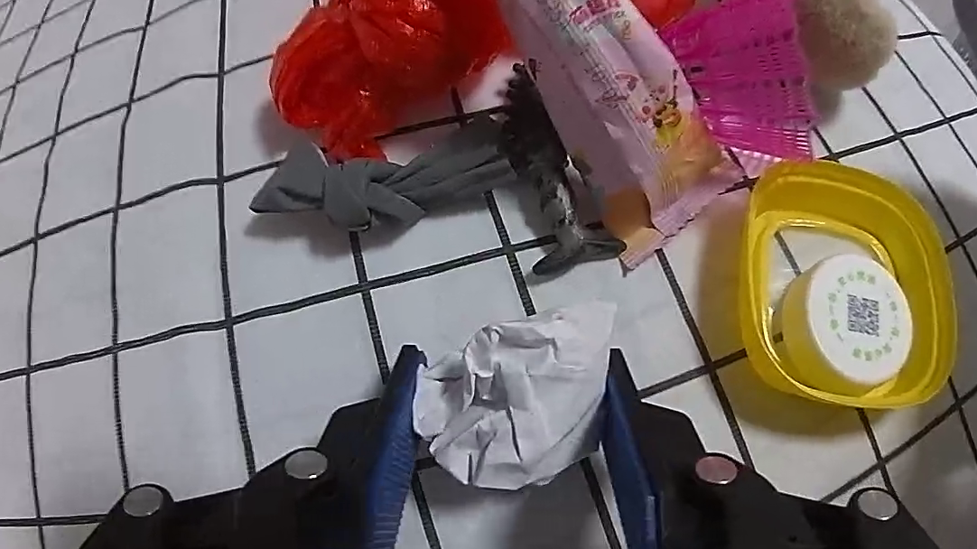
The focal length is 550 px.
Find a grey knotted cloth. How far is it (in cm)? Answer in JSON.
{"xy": [363, 191], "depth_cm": 13.2}
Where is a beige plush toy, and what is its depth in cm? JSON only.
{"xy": [844, 28], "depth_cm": 14.0}
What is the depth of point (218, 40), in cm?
18.0
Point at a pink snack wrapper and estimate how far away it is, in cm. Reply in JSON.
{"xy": [613, 89], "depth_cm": 12.4}
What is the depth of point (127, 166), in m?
0.152
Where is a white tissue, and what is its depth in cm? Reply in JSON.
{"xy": [508, 407], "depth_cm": 10.0}
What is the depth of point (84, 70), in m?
0.174
